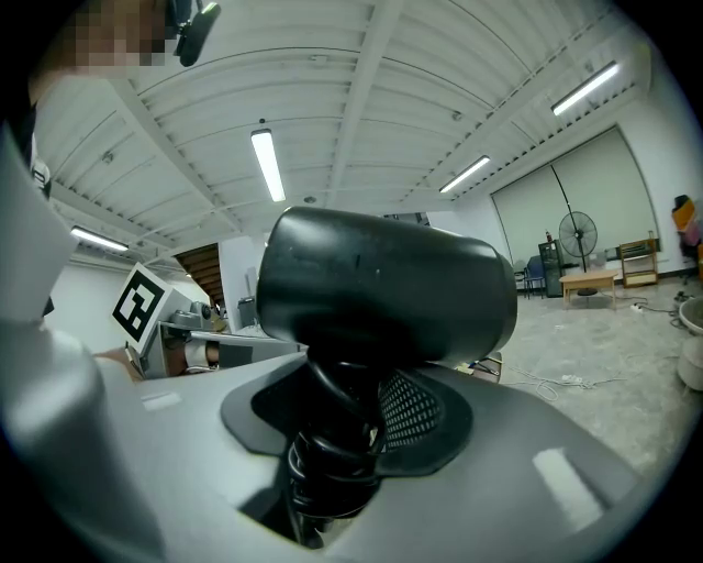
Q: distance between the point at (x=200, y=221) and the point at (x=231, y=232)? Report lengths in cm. Roughly 66 cm in a straight line.
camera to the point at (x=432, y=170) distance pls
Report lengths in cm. It's roughly 263 cm from the lens.
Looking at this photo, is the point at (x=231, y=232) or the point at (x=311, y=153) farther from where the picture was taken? I think the point at (x=231, y=232).
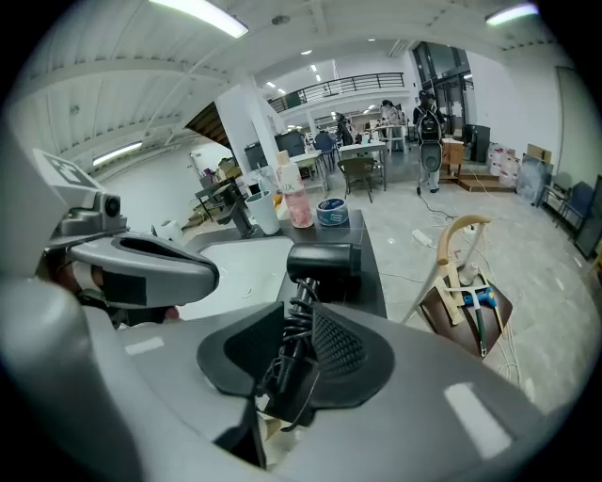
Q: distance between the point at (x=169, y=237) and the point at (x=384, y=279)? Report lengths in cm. Roughly 508 cm in a straight line.
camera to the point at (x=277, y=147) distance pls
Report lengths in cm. It's roughly 245 cm from the lens.
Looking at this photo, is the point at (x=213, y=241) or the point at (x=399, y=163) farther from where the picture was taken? I think the point at (x=399, y=163).
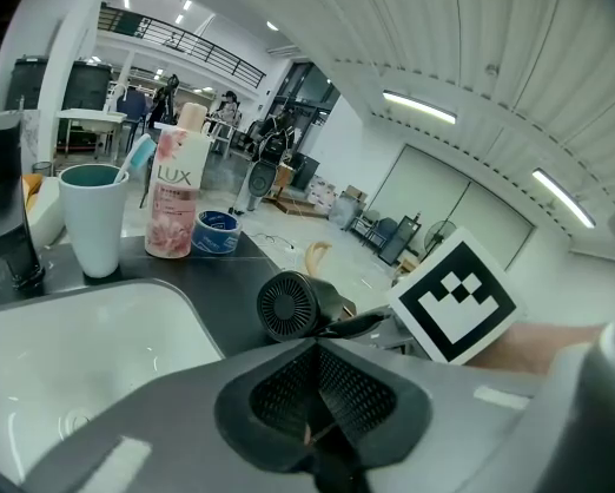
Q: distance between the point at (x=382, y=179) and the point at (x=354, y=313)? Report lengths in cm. Roughly 366 cm in a straight line.
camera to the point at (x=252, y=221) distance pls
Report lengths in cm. It's roughly 223 cm from the lens.
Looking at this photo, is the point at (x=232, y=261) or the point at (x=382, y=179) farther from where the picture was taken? I think the point at (x=382, y=179).
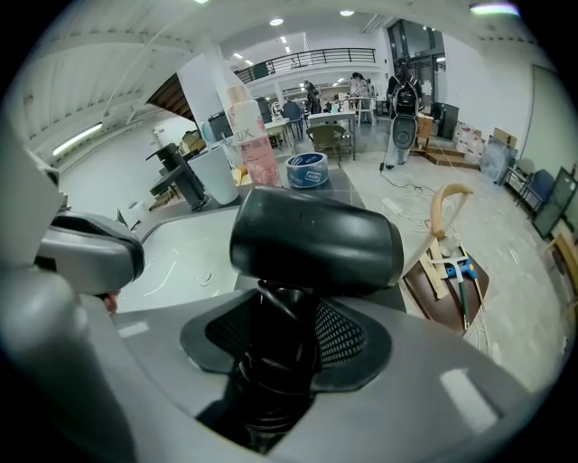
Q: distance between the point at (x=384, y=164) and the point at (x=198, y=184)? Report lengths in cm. Roughly 228 cm in a straight line.
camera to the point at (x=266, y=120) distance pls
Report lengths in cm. It's roughly 210 cm from the lens.
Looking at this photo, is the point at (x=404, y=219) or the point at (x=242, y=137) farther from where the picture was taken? I think the point at (x=404, y=219).
